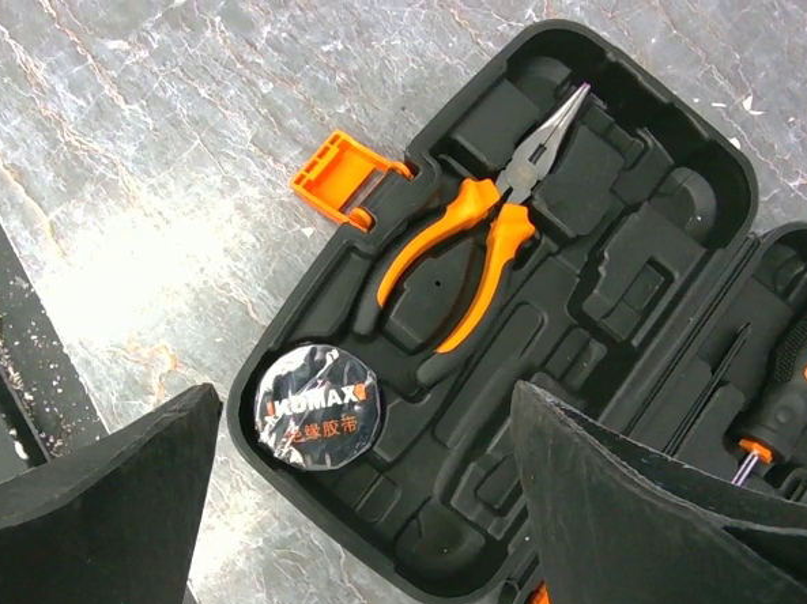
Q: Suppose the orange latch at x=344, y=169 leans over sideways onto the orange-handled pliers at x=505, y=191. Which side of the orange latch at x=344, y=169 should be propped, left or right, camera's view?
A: right
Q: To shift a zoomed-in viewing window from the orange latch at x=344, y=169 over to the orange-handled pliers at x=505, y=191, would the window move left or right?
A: right
